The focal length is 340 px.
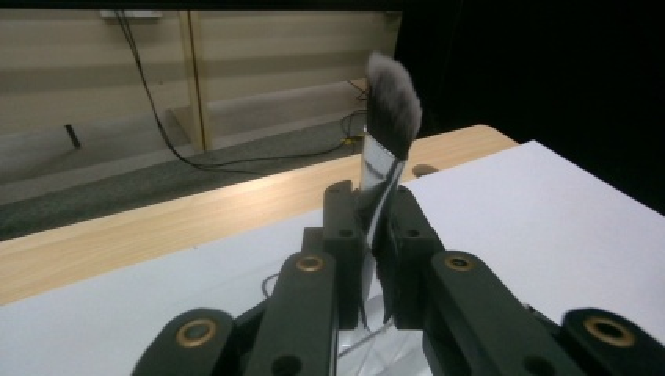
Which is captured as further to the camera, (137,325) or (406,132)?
(137,325)

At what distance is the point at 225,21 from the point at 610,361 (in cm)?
143.9

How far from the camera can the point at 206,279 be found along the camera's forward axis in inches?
12.17

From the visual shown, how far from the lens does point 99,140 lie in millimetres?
1514

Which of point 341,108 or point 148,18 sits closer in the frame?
point 148,18

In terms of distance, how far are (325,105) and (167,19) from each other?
1034mm

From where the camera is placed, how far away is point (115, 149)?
4.868 ft

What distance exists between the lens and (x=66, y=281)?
0.31m

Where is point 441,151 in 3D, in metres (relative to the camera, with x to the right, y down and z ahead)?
(0.186, -0.063, 0.584)

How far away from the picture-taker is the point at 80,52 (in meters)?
1.05

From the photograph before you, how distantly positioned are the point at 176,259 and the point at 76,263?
0.10 m

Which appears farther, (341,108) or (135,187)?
(341,108)

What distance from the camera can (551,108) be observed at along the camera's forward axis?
3.505 ft

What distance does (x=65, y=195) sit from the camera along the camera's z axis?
1261 mm

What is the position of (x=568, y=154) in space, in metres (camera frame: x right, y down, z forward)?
(0.735, -0.105, 1.055)

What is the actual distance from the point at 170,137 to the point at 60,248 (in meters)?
1.40

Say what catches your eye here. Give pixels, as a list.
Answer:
- brush [389, 110]

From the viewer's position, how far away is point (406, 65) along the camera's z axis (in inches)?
54.33
